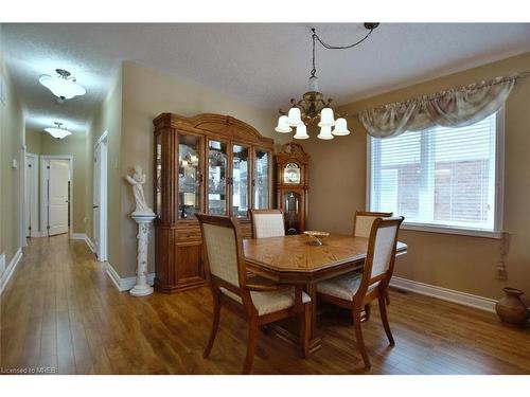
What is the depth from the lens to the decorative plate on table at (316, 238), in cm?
229.1
